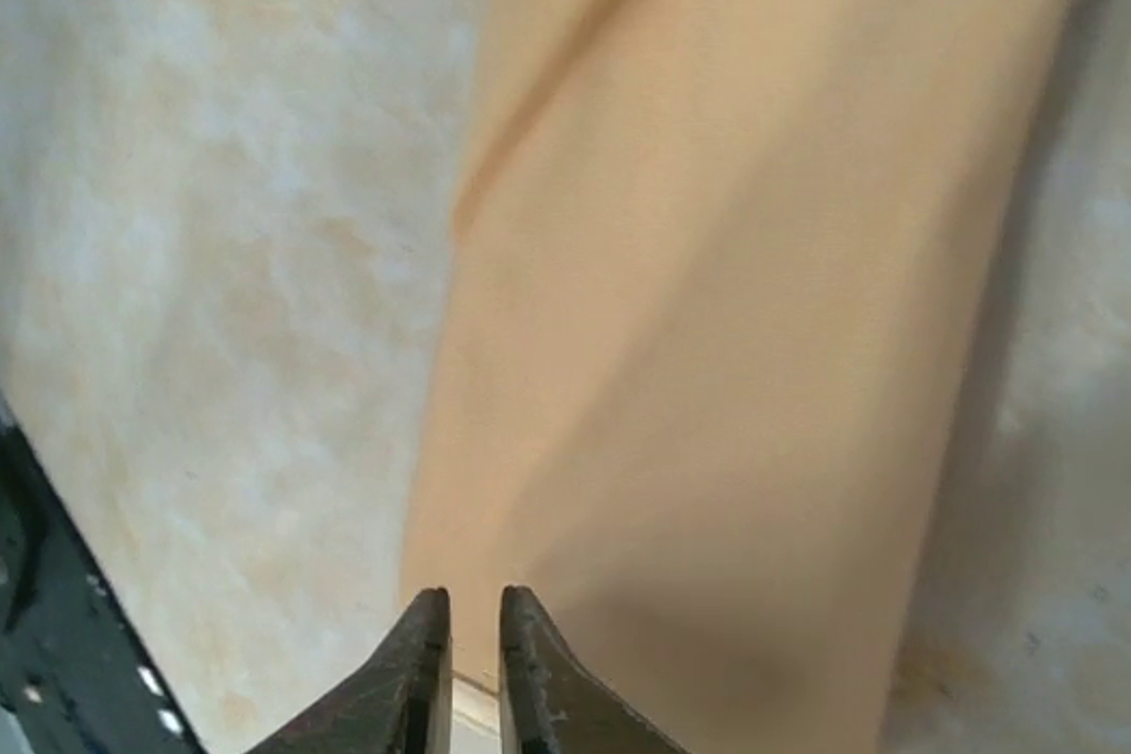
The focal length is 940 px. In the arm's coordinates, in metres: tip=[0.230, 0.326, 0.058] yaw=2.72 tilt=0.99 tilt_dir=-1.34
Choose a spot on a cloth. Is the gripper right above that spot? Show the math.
Cloth: pixel (757, 115)
Spot straight below the gripper: (599, 570)
Error right in the image ≈ 0.031 m
Error up in the image ≈ 0.075 m
Image right, in the arm's axes = (cos(yaw), sin(yaw)) = (cos(2.72), sin(2.72)) = (-0.912, 0.409)
Image up, in the arm's axes = (-sin(yaw), cos(yaw)) = (-0.409, -0.912)
Move = error right × image right + error up × image up = 0.031 × (-0.912, 0.409) + 0.075 × (-0.409, -0.912) = (-0.059, -0.056) m
New position = tip + move = (0.230, 0.326) + (-0.059, -0.056) = (0.171, 0.270) m
Length of the move = √((-0.059)² + (-0.056)²) = 0.081 m
Lined up (within 0.02 m)? 0.081 ≥ 0.02, so no
